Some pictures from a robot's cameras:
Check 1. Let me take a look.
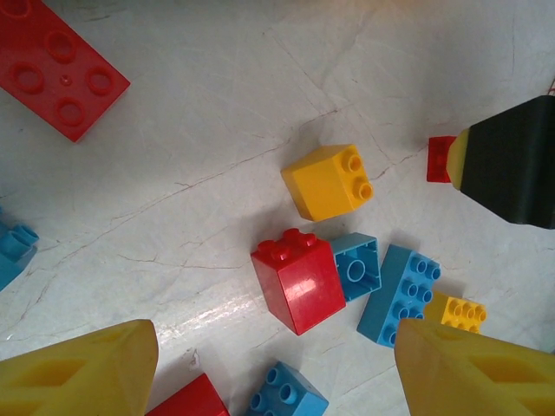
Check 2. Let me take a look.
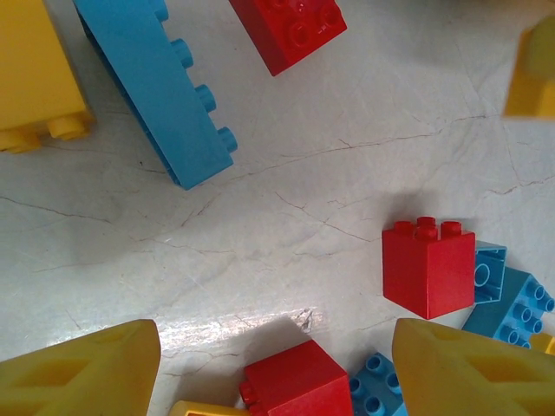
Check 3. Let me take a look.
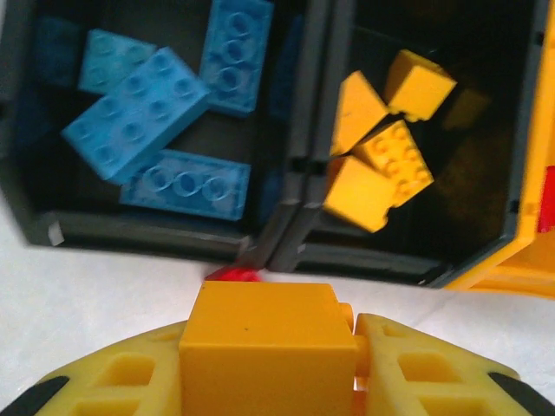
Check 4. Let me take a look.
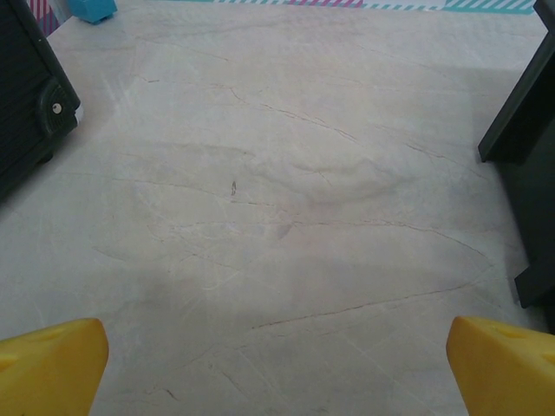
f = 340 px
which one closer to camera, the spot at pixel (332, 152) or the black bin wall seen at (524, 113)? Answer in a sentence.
Checking the spot at pixel (332, 152) against the black bin wall seen at (524, 113), the one with less depth is the black bin wall seen at (524, 113).
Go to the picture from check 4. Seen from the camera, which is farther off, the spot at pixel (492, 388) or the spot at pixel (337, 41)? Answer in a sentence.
Of the spot at pixel (492, 388) and the spot at pixel (337, 41), the one farther from the camera is the spot at pixel (337, 41).
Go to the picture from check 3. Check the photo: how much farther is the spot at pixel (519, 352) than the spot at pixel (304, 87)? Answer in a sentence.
The front-to-back separation from the spot at pixel (304, 87) back to the spot at pixel (519, 352) is 135 millimeters.
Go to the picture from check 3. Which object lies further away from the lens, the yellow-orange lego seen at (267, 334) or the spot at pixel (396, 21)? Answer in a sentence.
Between the spot at pixel (396, 21) and the yellow-orange lego seen at (267, 334), the one that lies farther from the camera is the spot at pixel (396, 21).
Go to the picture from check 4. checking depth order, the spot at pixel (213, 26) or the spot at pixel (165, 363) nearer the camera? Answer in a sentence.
Between the spot at pixel (213, 26) and the spot at pixel (165, 363), the one that comes first in depth is the spot at pixel (165, 363).
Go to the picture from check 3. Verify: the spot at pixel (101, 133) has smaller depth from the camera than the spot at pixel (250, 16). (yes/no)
yes
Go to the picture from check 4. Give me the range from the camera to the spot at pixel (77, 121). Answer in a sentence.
Looking through the camera, the spot at pixel (77, 121) is about 216 millimeters away.
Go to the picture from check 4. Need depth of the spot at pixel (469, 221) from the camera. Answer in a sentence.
From where the picture was taken, the spot at pixel (469, 221) is about 178 millimeters away.
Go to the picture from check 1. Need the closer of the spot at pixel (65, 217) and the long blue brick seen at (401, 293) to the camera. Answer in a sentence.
Out of the spot at pixel (65, 217) and the long blue brick seen at (401, 293), closest to the camera is the spot at pixel (65, 217).
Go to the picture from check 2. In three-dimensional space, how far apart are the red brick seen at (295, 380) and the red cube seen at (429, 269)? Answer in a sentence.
distance from the red brick seen at (295, 380) to the red cube seen at (429, 269) is roughly 79 millimeters
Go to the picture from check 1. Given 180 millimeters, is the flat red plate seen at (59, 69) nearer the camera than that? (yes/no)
yes
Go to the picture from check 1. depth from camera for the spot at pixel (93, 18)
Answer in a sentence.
The range from the camera to the spot at pixel (93, 18) is 140 millimeters.
